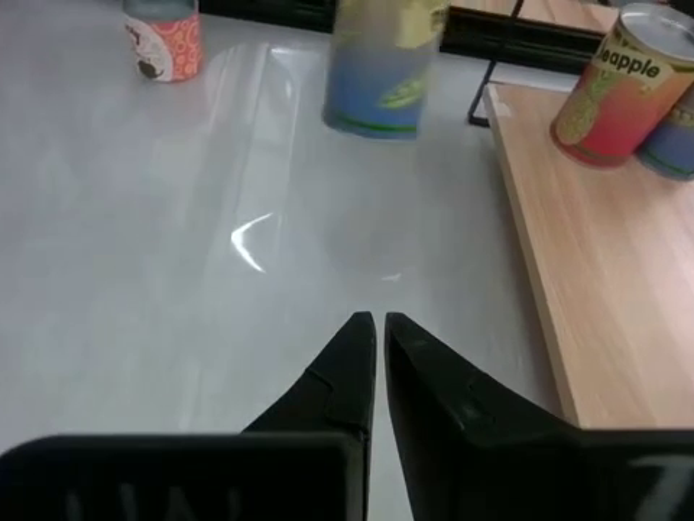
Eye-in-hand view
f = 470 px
Q: Estimate the camera's range to point (671, 377).
A: 280 mm
B: 189 mm
A: A
Q: If you measured straight from point (558, 70) to point (671, 377) with a ruler, what would you get?
A: 137 mm
B: 229 mm
C: 382 mm
A: C
Q: Would you say point (547, 42) or point (417, 342) is farther from the camera?
A: point (417, 342)
B: point (547, 42)
A: B
